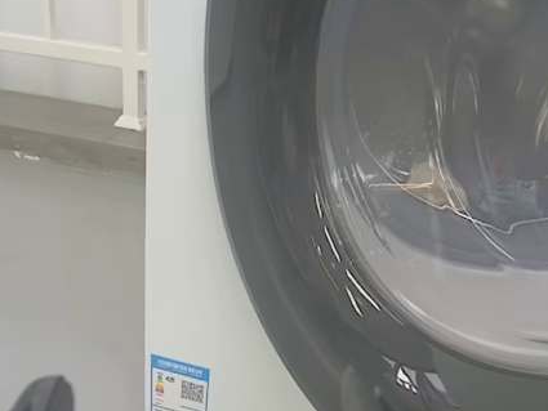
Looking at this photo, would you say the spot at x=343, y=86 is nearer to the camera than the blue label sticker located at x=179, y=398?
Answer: yes
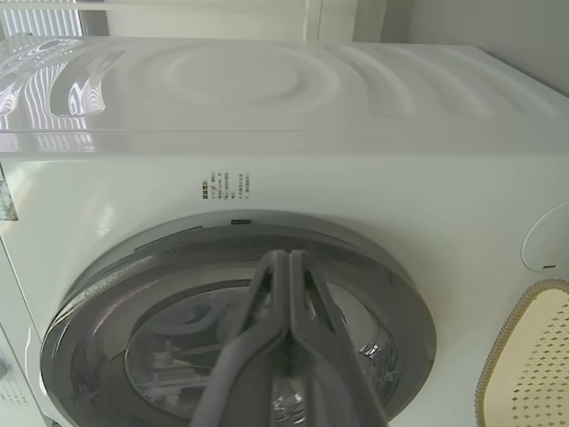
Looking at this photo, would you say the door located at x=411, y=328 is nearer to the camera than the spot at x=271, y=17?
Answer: yes
